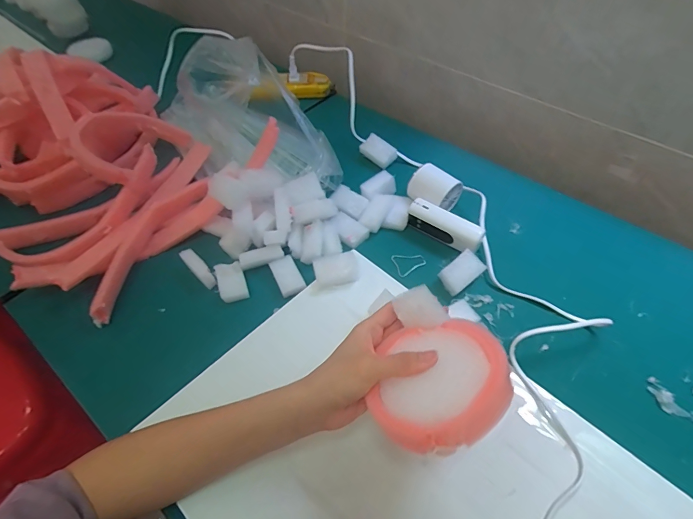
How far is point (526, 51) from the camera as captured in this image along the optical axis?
0.599 metres

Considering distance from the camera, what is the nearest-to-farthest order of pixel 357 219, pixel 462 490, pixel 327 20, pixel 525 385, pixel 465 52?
pixel 462 490
pixel 525 385
pixel 357 219
pixel 465 52
pixel 327 20

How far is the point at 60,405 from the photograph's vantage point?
2.229ft

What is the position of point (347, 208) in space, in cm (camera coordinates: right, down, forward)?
(0.2, -6.8, 51.0)

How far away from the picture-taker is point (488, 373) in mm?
257

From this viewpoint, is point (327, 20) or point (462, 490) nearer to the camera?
point (462, 490)

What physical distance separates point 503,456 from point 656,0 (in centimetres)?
56.3

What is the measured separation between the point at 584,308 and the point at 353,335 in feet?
0.974

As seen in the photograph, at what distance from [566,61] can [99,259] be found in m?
0.693

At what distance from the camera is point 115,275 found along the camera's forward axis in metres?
0.446

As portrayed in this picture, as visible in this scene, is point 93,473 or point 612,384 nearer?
point 93,473

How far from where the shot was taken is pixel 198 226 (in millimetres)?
494

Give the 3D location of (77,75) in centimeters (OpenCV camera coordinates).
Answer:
(-38.0, -26.0, 54.3)

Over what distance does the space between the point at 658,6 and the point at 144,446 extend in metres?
0.731

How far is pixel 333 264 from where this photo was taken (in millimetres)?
446

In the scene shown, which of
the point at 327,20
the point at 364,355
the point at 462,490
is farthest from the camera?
the point at 327,20

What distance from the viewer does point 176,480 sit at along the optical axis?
0.991 feet

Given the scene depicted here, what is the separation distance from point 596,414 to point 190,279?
0.446 m

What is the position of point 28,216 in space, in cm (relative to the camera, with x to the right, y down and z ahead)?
(-42.2, -5.7, 51.0)

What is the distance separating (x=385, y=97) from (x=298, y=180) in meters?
0.451

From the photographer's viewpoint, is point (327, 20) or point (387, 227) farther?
point (327, 20)

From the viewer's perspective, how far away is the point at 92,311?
40.9 cm

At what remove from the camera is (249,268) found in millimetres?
466
